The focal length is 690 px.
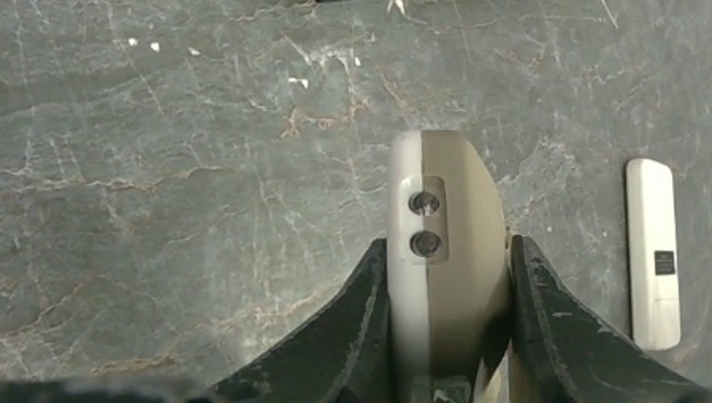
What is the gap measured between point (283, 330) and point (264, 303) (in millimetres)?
13

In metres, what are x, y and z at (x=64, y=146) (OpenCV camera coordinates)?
(-0.081, -0.016, 0.209)

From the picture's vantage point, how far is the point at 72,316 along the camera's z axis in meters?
0.207

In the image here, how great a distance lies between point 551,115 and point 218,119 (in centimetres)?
22.8

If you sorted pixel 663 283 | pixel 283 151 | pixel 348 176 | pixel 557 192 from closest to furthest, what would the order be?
pixel 283 151, pixel 348 176, pixel 557 192, pixel 663 283

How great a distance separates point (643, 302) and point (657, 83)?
18.9 cm

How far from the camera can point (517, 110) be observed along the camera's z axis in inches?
14.76

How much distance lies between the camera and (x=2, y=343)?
19.5 centimetres

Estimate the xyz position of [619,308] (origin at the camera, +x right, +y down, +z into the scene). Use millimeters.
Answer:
(177, 73, 443)

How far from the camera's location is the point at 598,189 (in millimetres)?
435

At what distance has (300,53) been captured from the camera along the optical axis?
0.884ft

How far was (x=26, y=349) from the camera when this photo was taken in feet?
0.653

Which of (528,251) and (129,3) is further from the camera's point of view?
(129,3)

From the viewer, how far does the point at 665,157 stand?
1.722ft

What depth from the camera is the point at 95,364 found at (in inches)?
8.30

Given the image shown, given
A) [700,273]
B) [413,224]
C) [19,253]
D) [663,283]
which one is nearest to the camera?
[413,224]

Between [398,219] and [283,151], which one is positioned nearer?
[398,219]

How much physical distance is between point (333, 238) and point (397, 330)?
0.165 m

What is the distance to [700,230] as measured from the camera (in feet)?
1.862

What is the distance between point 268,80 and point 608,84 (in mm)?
290

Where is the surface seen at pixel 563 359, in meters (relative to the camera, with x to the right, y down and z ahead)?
(0.026, 0.020, 0.084)

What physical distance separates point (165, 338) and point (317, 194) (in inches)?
3.04

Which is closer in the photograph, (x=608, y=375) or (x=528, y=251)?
(x=608, y=375)
